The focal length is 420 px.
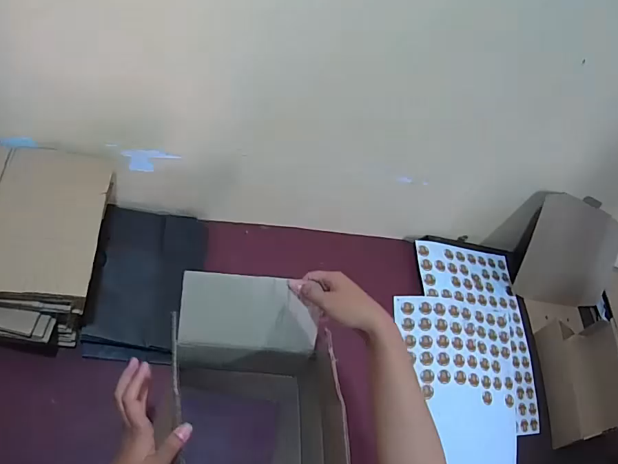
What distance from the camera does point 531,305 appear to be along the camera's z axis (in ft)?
3.46

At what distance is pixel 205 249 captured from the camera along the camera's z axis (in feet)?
2.84

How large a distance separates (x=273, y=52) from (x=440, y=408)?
2.481 feet

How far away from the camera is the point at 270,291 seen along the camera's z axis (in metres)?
0.56

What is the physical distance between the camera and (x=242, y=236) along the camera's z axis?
0.92 metres

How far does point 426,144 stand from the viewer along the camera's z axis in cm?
85.3

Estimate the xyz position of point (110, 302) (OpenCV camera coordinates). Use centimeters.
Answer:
(-35.3, 12.5, 69.2)

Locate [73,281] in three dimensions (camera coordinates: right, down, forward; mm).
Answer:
(-332, 68, 530)

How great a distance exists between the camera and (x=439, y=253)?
1032 mm

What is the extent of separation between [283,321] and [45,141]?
1.832 ft

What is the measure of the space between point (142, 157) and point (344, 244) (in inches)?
19.38

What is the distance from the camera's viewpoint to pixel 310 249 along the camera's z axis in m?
0.95

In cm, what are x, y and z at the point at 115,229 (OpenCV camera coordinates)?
(-38.1, -0.8, 77.9)

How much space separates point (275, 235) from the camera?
94.2 centimetres

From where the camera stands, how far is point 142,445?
36.8 cm
